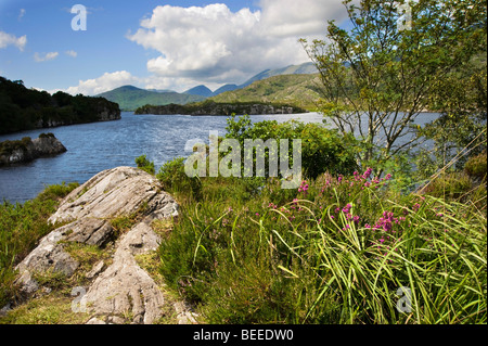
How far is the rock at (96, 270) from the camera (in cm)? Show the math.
Edges: (86, 277), (104, 260)
Physical size ≈ 38.3 cm
Size in the image = sqrt((104 - 86)^2 + (277 - 260)^2) = 25 px
Focal length ≈ 260 px
Depth = focal length * physical size / size in the image = 260 * 38.3 / 25 = 398.3 cm
